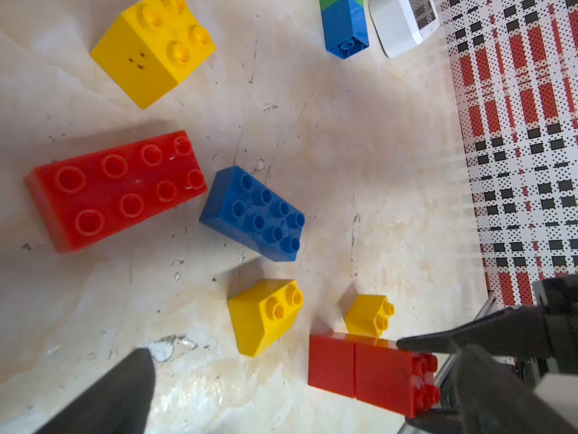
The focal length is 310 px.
Prompt: In a pixel editor, which arrow, right or left, would you hold to drag a marker placed on the big yellow brick at pixel (152, 45) over to the blue oblong brick at pixel (252, 212)?
Response: Right

Prompt: If the photo were a map with north at the top, would the small yellow brick at pixel (264, 314) be south of the red oblong brick at pixel (115, 189)?
Response: Yes

Prompt: If this image were projected onto a thin screen and watched from behind the screen, would the red oblong brick at pixel (115, 189) appear to the right or left of the blue oblong brick at pixel (252, 212)?
Response: Right

Prompt: Which direction, left or right as seen in the image, should the small yellow brick at pixel (264, 314) be nudged to get it farther from the red oblong brick at pixel (115, 189)?
Response: Right

Prompt: Reading the photo row by row from the top, which of the small yellow brick at pixel (264, 314) or the blue oblong brick at pixel (252, 212) would you reach first?
Response: The blue oblong brick

Prompt: Which piece, left or right, would the big yellow brick at pixel (152, 45) land in if the picture were sliced top to bottom at a point between the small yellow brick at pixel (264, 314) and the big yellow brick at pixel (152, 45)?
Response: Left

